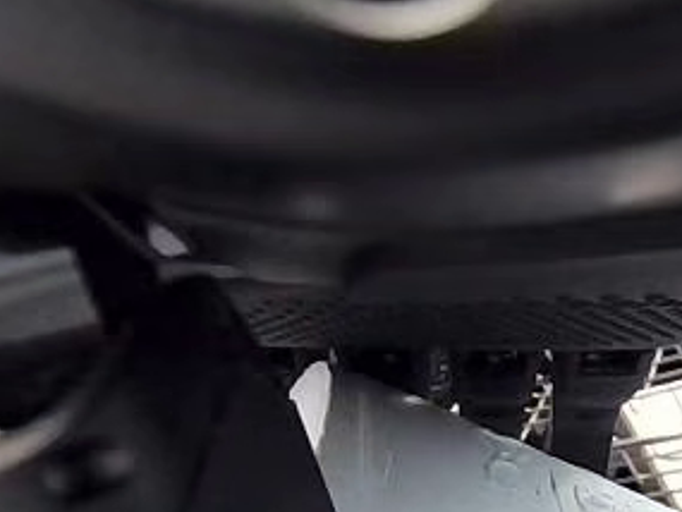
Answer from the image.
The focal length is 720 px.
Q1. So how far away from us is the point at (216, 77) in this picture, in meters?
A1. About 0.052m.

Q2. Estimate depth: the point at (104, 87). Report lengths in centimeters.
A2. About 5.2cm from the camera.

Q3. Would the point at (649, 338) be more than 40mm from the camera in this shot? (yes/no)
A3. Yes

